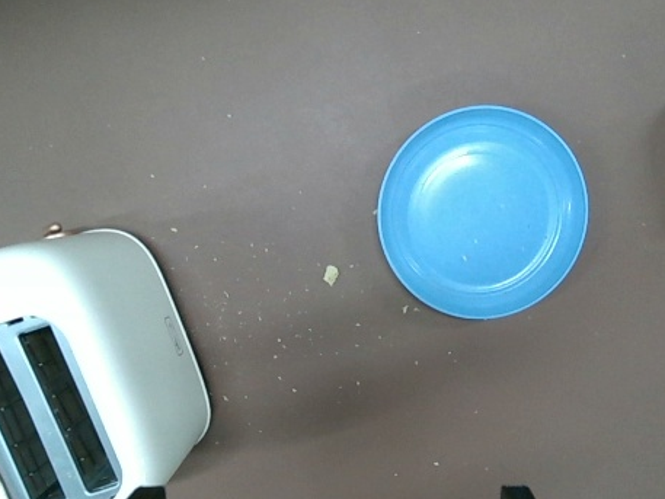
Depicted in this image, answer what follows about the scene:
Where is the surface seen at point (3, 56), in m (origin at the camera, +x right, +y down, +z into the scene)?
(-0.305, -0.179, 0.556)

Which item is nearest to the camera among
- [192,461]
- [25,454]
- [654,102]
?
[25,454]

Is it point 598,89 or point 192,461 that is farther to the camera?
point 192,461

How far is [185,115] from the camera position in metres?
0.552

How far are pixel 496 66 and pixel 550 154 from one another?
9.9 centimetres

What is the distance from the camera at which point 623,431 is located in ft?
1.828

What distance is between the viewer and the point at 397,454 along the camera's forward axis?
0.571m

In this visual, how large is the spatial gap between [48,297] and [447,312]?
33.7 centimetres

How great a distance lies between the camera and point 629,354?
1.806 ft

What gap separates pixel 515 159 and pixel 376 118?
0.454 feet

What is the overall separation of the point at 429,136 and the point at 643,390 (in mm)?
342

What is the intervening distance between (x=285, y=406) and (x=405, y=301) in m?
0.162

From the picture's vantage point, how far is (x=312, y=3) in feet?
1.767

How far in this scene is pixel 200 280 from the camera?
565 millimetres

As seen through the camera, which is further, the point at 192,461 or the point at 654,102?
the point at 192,461

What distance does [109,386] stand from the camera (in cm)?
40.9

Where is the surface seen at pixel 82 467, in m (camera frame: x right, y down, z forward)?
(-0.188, 0.164, 0.425)

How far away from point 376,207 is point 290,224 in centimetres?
8.5

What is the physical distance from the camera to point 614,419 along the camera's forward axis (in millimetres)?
557

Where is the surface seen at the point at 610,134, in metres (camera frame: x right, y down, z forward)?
(0.270, -0.112, 0.535)

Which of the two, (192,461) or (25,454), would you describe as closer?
(25,454)

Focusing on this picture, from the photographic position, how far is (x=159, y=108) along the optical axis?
553mm

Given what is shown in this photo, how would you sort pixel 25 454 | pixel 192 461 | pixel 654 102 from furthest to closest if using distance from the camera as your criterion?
pixel 192 461
pixel 654 102
pixel 25 454
